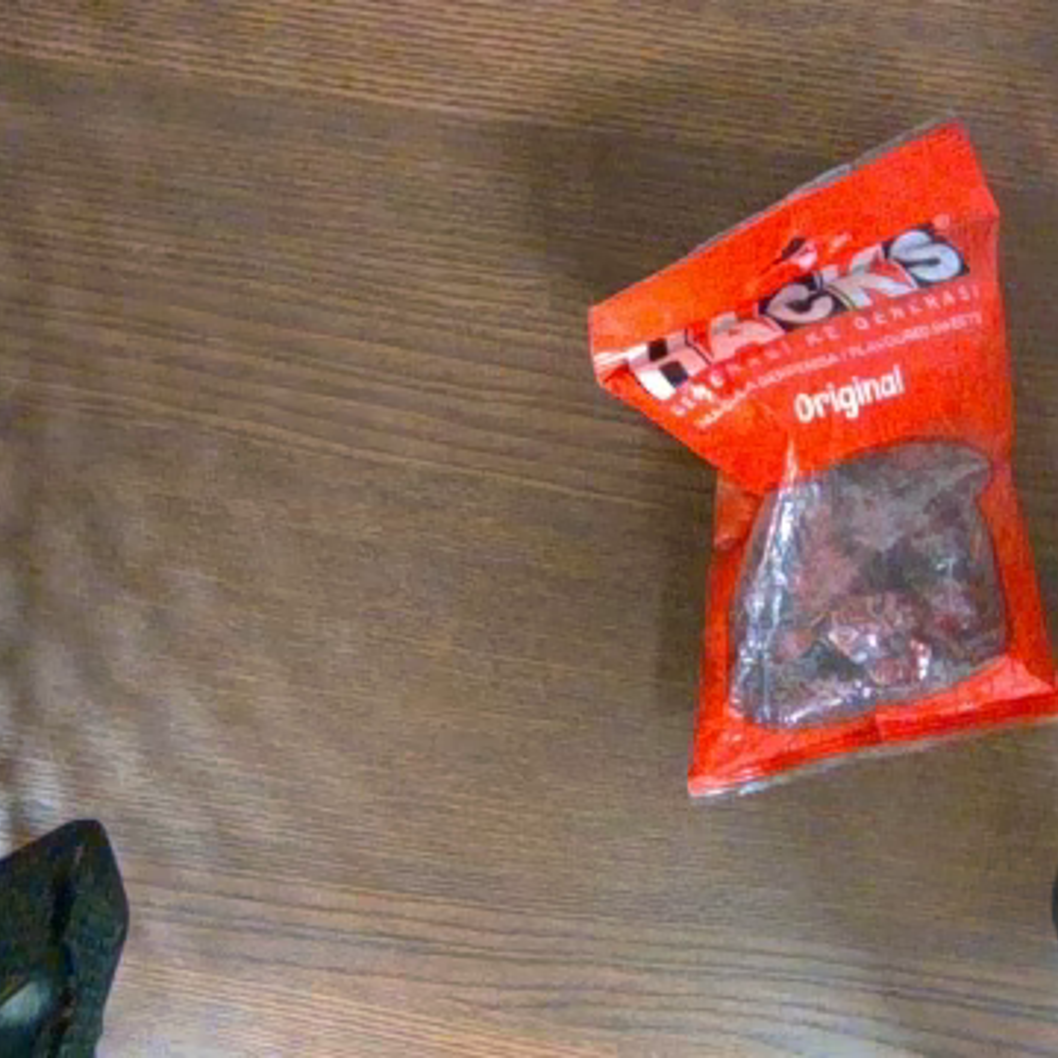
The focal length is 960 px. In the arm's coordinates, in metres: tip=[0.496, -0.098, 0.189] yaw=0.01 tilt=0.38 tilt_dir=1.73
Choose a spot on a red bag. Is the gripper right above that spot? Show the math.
Red bag: pixel (806, 348)
Going straight down, the gripper lands at: (632, 589)
Gap right in the picture ≈ 0.041 m
Gap up in the picture ≈ 0.066 m
Picture right, in the arm's axes = (cos(yaw), sin(yaw)) = (cos(0.01), sin(0.01)) = (1.000, 0.010)
Picture up, in the arm's axes = (-sin(yaw), cos(yaw)) = (-0.010, 1.000)
Move = gap right × picture right + gap up × picture up = 0.041 × (1.000, 0.010) + 0.066 × (-0.010, 1.000) = (0.040, 0.066) m
Target = tip + move = (0.496, -0.098) + (0.040, 0.066) = (0.536, -0.032) m
Distance to move = √(0.040² + 0.066²) = 0.077 m
Lined up (within 0.02 m)? 0.077 ≥ 0.02, so no
